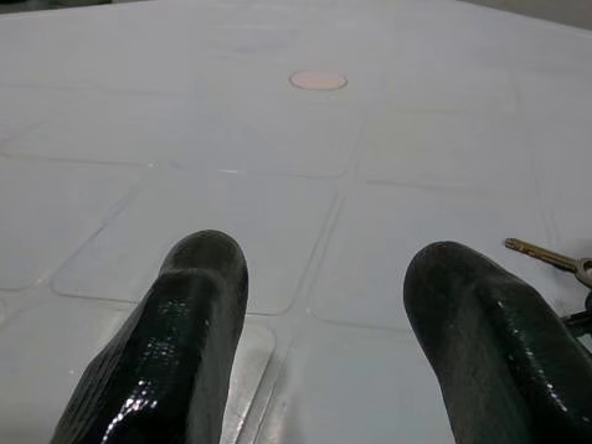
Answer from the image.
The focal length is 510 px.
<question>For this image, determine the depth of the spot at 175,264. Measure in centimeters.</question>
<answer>Close to 8.6 cm.</answer>
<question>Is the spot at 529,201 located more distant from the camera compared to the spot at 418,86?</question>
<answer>no</answer>
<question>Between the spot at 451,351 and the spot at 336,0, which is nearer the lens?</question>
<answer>I'd say the spot at 451,351.</answer>
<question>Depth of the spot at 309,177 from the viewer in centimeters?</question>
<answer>That's 28.6 cm.</answer>
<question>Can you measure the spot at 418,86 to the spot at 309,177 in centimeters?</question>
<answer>Around 18.3 cm, point to point.</answer>
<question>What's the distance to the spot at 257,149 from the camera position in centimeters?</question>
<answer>Roughly 31.3 cm.</answer>
